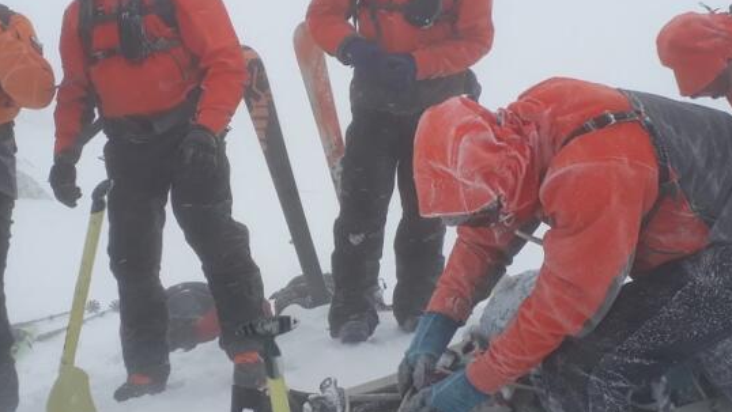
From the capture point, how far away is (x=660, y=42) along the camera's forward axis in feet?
11.3

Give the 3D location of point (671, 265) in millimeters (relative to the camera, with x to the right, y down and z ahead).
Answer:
(914, 181, 2601)

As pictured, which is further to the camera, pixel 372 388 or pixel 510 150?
pixel 372 388

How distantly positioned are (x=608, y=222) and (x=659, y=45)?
1.48 meters

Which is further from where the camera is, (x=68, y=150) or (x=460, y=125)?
(x=68, y=150)

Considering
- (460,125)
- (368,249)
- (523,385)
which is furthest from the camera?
(368,249)

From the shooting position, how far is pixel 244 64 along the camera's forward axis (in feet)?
13.1

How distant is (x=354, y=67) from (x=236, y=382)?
1.78 m

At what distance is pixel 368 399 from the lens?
3017 millimetres

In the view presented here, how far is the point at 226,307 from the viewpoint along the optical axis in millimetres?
4191

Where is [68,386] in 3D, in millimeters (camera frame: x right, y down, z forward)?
(-1362, 830, 3740)

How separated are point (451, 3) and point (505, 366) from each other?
2444 millimetres

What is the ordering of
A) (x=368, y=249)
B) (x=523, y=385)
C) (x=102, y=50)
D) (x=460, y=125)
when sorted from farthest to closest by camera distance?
(x=368, y=249), (x=102, y=50), (x=523, y=385), (x=460, y=125)

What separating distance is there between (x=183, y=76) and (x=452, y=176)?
2.12 m

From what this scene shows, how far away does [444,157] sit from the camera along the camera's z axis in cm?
225

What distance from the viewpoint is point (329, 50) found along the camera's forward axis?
14.6 feet

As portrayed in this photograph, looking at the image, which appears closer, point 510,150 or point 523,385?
point 510,150

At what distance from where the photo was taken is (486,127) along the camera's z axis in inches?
90.6

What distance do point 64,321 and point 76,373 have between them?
369 cm

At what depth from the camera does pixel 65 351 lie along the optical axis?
3795 millimetres

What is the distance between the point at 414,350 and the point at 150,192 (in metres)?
1.82

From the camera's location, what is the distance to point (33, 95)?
3772 millimetres

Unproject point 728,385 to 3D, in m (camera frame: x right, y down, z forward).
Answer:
(1.20, 0.60, 2.87)
